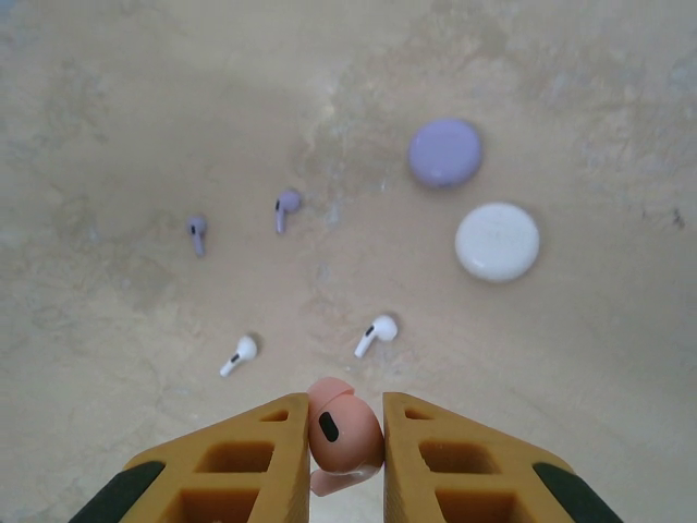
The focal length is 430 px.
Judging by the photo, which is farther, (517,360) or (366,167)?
(366,167)

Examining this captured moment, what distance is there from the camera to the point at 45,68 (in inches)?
18.82

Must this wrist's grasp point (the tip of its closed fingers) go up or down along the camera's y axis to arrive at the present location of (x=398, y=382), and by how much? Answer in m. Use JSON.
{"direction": "down", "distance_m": 0.043}

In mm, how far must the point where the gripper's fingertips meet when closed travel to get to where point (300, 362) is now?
201

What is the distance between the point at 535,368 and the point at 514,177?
12.6 centimetres

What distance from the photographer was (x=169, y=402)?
1.003 ft

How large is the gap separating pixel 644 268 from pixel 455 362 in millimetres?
123

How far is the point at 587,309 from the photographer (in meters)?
0.251

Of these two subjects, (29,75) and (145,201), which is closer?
(145,201)

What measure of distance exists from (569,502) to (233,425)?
5.3 cm

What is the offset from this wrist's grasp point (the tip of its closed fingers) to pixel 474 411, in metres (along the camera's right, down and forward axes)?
(0.075, 0.055, 0.157)

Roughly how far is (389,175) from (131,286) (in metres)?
0.225

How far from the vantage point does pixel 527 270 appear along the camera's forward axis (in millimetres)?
267

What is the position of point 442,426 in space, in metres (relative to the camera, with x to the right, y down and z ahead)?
(0.017, 0.029, 0.075)

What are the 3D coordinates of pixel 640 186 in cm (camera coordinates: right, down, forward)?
(18.4, -4.5, 26.5)

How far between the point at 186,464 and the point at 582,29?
0.372 m

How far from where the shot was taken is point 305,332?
0.294 metres

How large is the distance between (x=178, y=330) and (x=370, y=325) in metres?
0.149

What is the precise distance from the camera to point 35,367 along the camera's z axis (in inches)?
13.74

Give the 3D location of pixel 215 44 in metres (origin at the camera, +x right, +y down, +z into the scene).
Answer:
(-0.127, -0.208, 0.413)

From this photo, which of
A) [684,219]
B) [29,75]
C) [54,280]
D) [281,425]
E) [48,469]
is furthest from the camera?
[29,75]

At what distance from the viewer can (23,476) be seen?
1.048 ft

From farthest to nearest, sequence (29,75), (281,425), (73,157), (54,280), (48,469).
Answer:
1. (29,75)
2. (73,157)
3. (54,280)
4. (48,469)
5. (281,425)

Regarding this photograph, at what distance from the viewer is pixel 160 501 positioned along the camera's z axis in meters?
0.055

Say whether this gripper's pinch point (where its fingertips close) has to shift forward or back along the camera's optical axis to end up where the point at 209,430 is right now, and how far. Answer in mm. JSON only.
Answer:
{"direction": "back", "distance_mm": 20}

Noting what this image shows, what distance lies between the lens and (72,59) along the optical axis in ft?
1.539

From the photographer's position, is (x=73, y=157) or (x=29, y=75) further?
(x=29, y=75)
